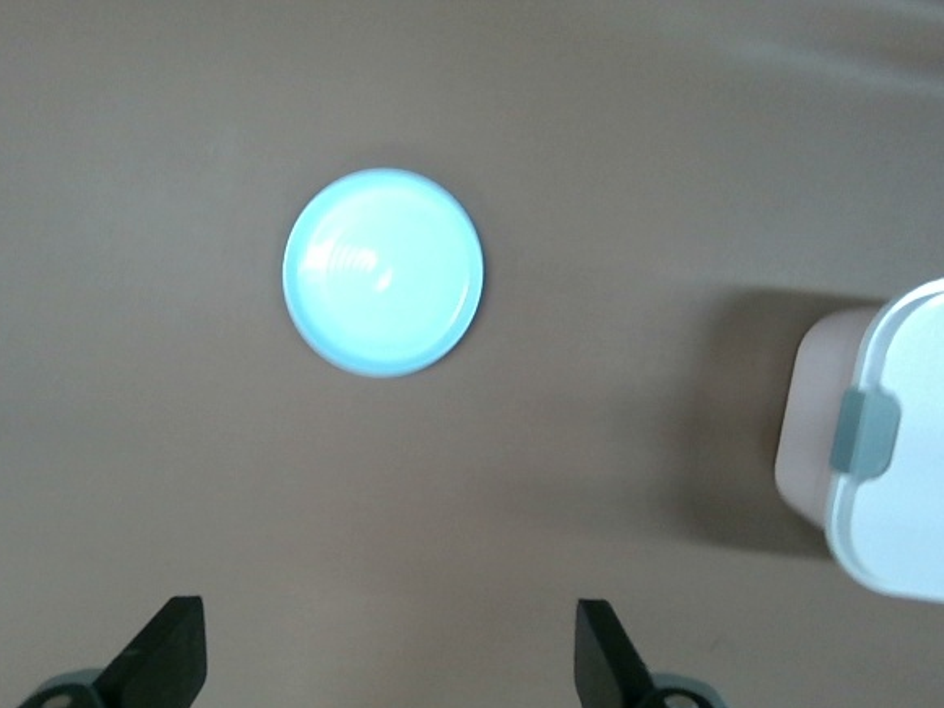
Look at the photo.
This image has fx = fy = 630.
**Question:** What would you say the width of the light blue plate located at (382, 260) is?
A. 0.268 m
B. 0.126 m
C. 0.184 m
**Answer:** C.

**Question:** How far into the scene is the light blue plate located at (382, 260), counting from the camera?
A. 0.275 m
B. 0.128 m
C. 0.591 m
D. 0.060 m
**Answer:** C.

